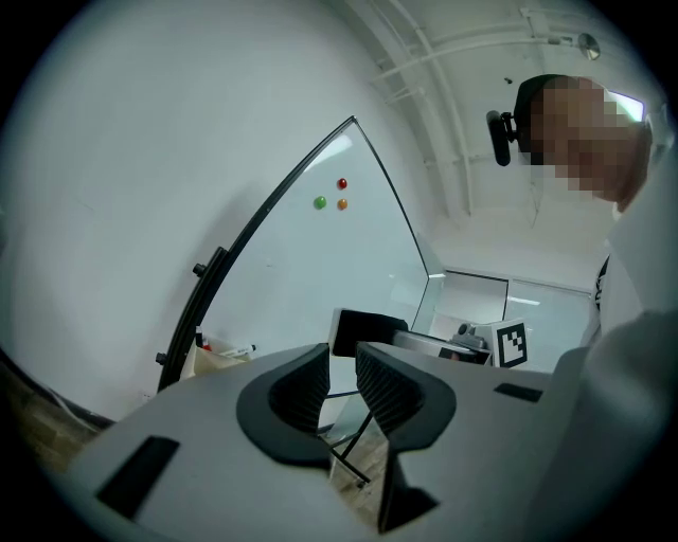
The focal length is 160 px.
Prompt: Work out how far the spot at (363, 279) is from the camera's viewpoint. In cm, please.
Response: ~56.3 centimeters

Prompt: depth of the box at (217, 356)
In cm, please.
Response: ~22.1 centimeters

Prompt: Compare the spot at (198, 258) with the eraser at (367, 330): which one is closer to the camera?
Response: the eraser at (367, 330)

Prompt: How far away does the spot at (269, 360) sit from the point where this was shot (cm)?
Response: ~7.8 centimeters

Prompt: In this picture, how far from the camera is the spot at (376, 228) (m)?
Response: ~0.577 meters

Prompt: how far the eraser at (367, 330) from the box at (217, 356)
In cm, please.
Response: ~26.4 centimeters

